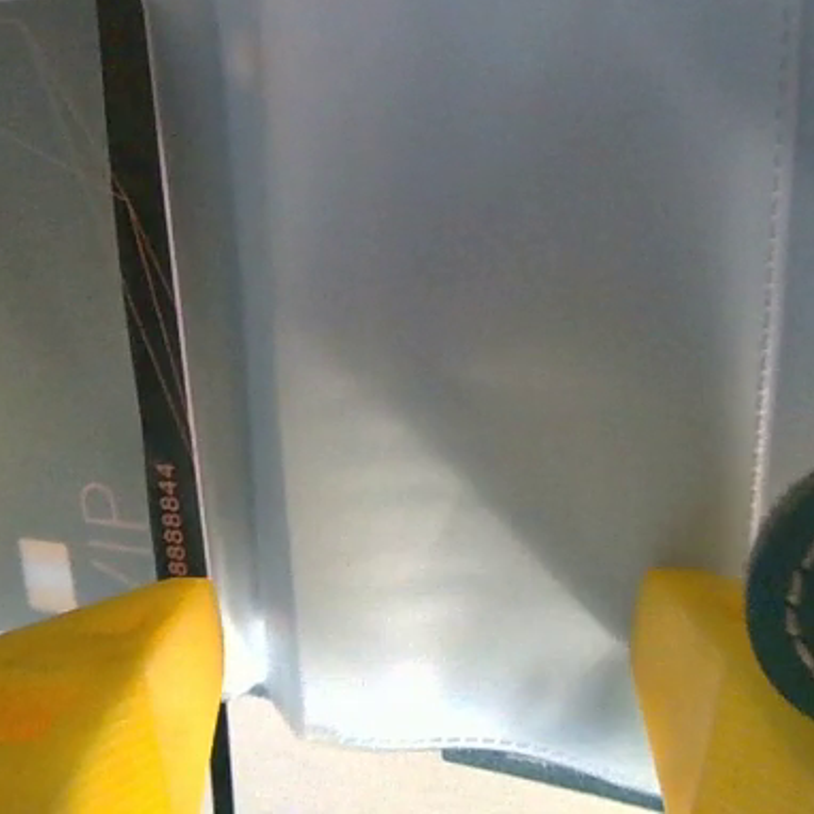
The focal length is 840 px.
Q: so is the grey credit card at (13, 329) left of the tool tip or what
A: yes
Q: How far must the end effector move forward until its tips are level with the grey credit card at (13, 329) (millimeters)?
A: 29
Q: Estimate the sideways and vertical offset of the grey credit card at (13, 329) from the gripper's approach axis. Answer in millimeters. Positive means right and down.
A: (-54, -21)
